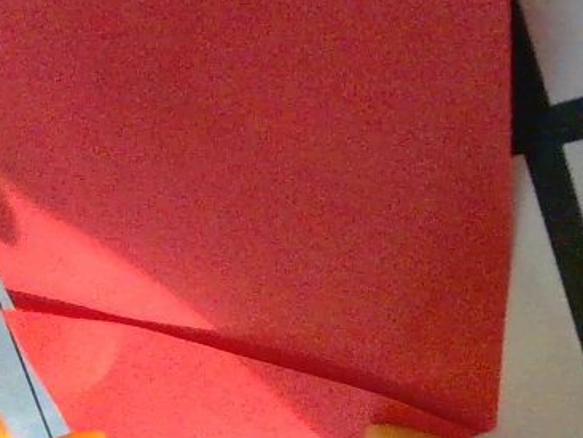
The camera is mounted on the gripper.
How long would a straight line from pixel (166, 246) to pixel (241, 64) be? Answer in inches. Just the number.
1.5
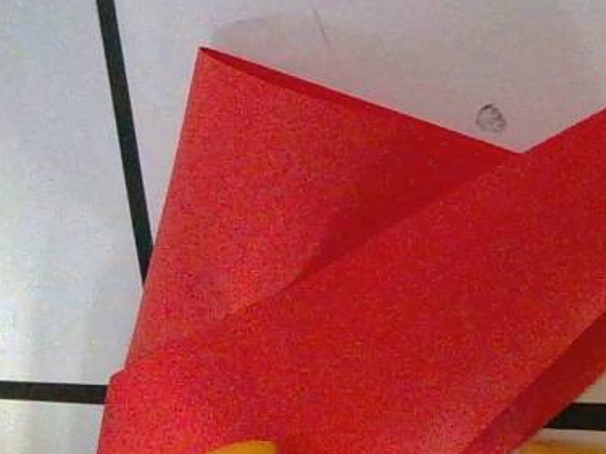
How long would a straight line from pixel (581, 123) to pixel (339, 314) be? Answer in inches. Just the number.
1.6
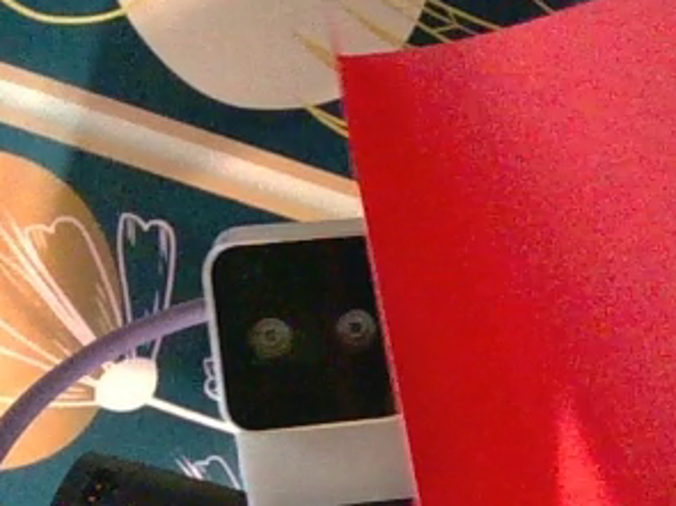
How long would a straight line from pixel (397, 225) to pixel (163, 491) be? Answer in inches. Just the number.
7.3
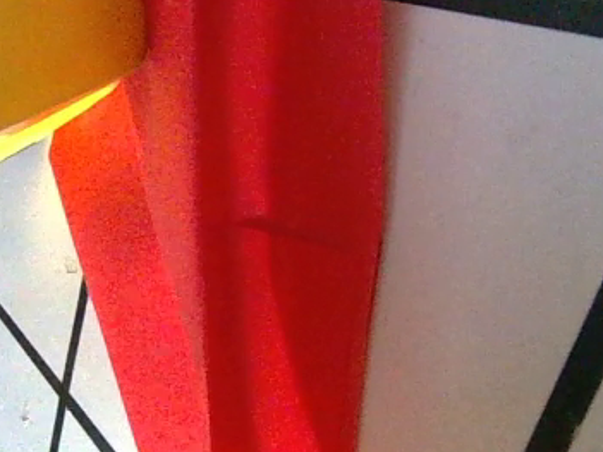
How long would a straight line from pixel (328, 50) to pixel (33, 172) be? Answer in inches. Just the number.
4.1
